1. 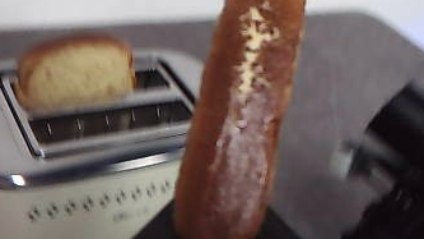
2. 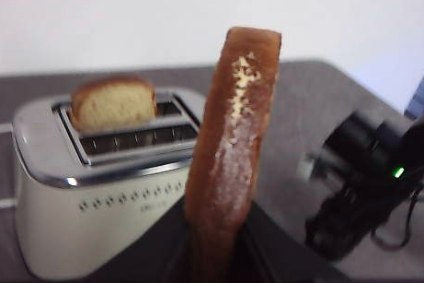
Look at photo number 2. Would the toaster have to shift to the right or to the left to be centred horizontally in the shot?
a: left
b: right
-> b: right
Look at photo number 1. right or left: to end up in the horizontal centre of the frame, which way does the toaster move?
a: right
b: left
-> a: right
